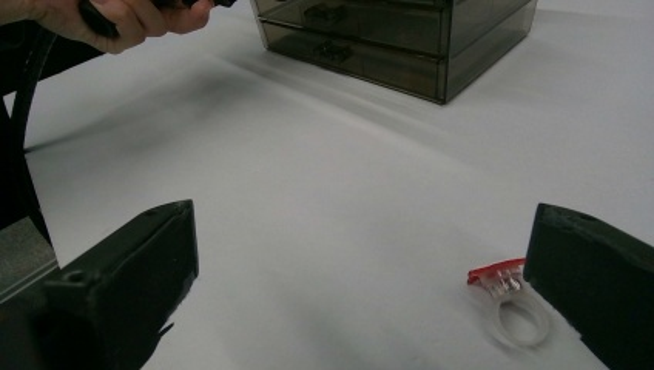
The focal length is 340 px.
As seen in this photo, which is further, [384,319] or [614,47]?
[614,47]

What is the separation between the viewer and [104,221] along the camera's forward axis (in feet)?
0.76

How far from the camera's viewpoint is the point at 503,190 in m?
0.18

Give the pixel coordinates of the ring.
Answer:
(514, 309)

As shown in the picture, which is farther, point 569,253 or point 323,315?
point 323,315

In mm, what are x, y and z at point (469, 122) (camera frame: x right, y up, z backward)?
(97, 42, -227)

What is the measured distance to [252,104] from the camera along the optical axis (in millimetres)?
304

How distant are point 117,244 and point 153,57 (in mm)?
472

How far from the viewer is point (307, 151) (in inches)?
9.46

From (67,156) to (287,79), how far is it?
215 mm

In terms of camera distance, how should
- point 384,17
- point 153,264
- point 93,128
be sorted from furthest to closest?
point 93,128
point 384,17
point 153,264

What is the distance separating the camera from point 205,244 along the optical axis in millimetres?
198

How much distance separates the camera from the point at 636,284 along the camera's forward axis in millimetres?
62

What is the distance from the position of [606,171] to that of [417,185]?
9.8 centimetres

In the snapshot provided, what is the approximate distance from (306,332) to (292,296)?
1.9 centimetres

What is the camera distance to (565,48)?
270 mm

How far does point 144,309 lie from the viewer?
62mm

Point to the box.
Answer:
(401, 37)

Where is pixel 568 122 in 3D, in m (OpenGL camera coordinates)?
(0.151, 0.039, -0.208)
